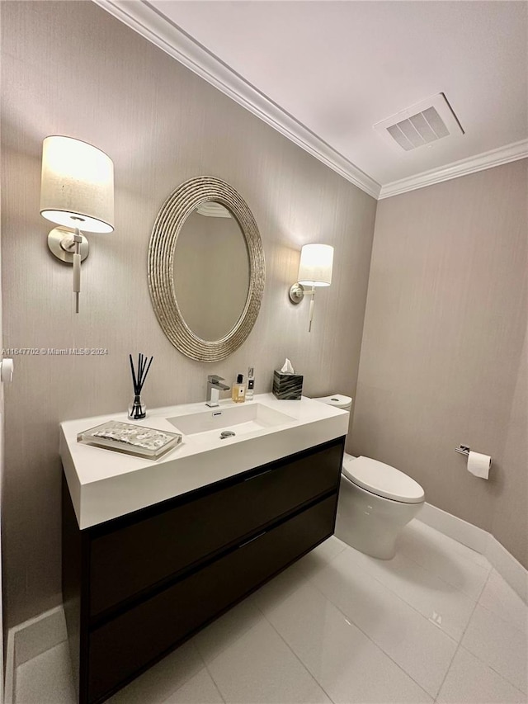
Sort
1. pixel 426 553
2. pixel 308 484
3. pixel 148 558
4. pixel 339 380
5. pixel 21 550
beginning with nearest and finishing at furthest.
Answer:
pixel 148 558, pixel 21 550, pixel 308 484, pixel 426 553, pixel 339 380

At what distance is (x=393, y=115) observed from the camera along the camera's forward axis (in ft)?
5.30

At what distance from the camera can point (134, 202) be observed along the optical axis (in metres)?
1.25

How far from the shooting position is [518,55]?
1.24 m

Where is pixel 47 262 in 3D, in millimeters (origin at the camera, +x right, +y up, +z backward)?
(-773, 321, -1090)

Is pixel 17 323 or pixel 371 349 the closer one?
pixel 17 323

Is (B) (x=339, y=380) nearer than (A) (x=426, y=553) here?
No

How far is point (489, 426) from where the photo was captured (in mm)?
1927

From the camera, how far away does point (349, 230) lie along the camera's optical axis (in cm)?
227

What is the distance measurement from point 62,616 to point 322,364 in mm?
1910

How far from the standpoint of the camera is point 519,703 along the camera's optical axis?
117cm

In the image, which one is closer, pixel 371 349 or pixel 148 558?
pixel 148 558

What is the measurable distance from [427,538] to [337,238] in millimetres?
2162

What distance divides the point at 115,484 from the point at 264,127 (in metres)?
1.84

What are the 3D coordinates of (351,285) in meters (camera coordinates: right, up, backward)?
(0.69, 0.52, -2.39)

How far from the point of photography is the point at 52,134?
3.45ft

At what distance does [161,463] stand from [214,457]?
0.63 feet

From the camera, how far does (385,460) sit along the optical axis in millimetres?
2436

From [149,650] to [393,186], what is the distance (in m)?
2.97

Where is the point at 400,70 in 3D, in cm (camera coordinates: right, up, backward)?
(60, 123, -134)

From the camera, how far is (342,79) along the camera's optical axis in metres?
1.42

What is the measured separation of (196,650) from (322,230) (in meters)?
2.30

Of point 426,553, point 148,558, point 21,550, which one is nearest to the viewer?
point 148,558
